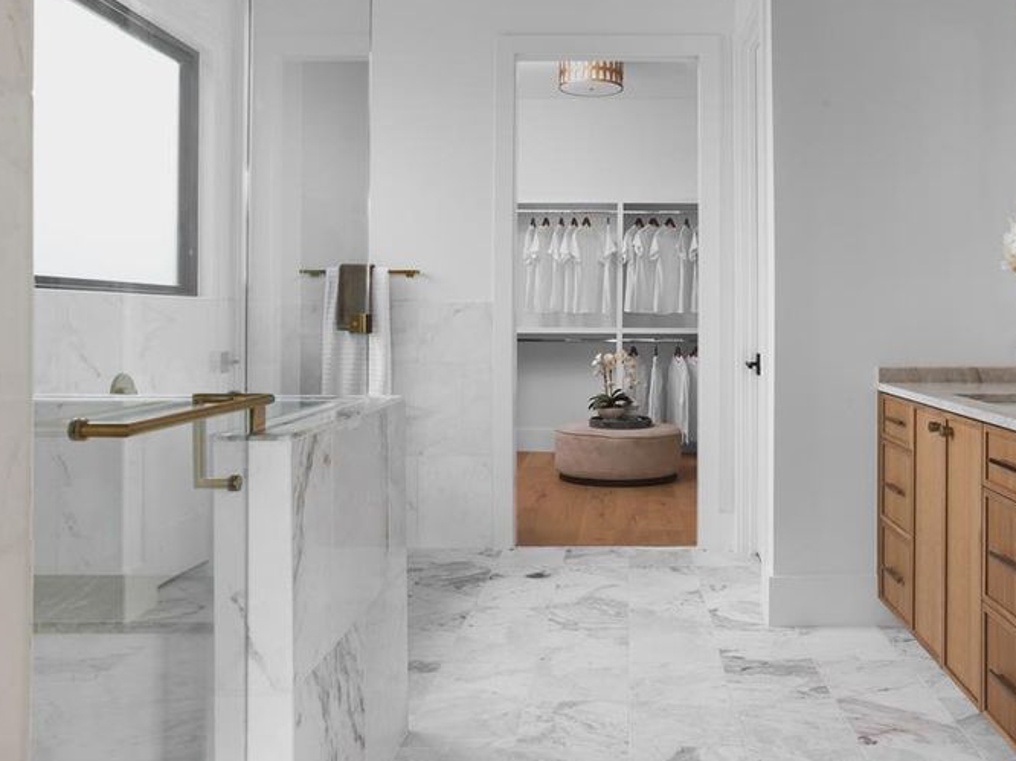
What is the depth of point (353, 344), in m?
2.258
